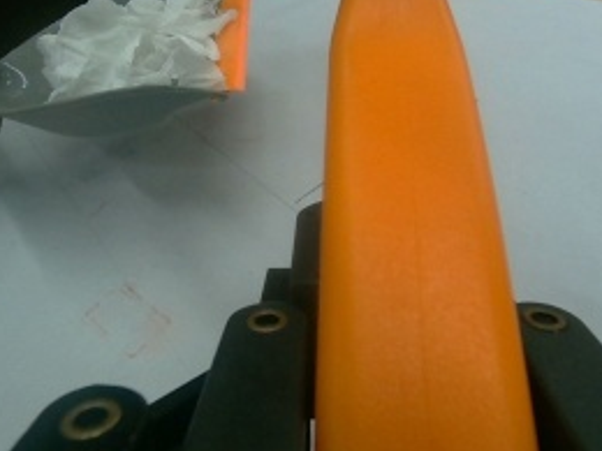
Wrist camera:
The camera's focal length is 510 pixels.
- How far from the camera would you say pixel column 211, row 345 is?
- Around 0.228 meters.
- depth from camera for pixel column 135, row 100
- Around 0.233 meters.
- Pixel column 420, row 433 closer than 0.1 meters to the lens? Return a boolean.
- True
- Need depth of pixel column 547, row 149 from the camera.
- Around 0.270 meters.
